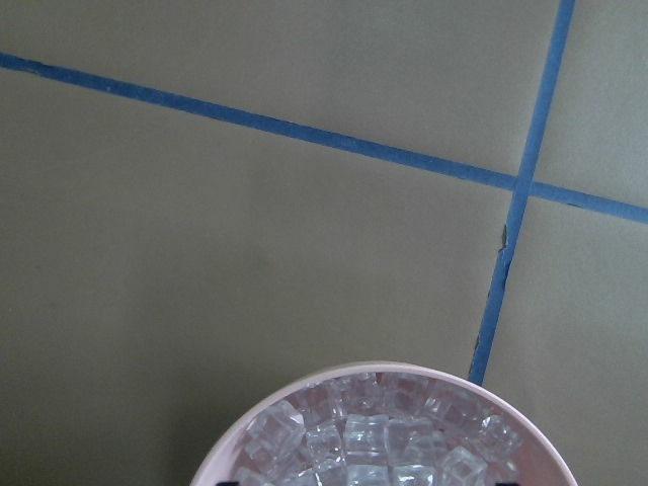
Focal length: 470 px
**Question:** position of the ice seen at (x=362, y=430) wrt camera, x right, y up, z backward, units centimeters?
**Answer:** (2.1, -10.6, -26.2)

